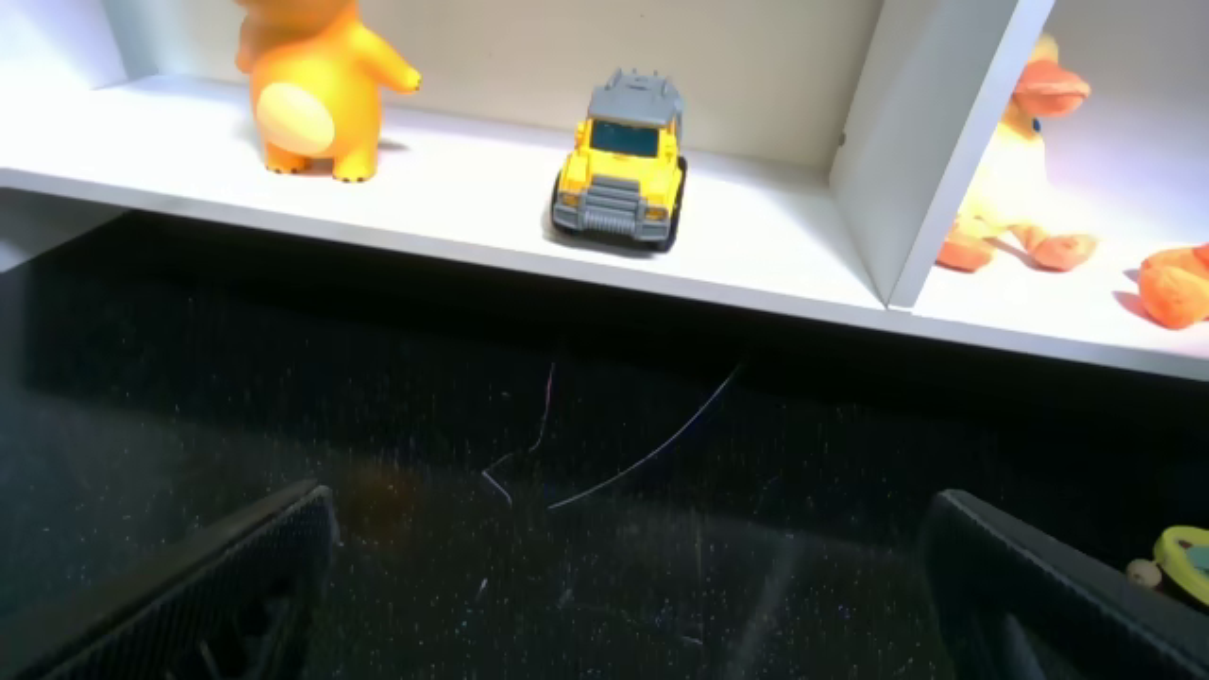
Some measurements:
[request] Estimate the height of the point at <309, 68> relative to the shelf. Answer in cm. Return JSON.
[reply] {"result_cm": 6.1}
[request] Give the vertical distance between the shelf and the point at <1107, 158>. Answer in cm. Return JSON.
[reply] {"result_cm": 4.3}
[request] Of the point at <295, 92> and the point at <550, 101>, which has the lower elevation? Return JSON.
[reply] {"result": "point at <550, 101>"}
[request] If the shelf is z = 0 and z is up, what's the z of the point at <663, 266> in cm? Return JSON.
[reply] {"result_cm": 0.0}
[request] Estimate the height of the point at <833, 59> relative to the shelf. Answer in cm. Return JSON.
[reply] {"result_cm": 7.2}
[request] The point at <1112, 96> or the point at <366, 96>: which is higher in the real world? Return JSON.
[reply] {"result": "point at <1112, 96>"}
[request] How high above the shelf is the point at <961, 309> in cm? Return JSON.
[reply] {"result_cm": 0.0}
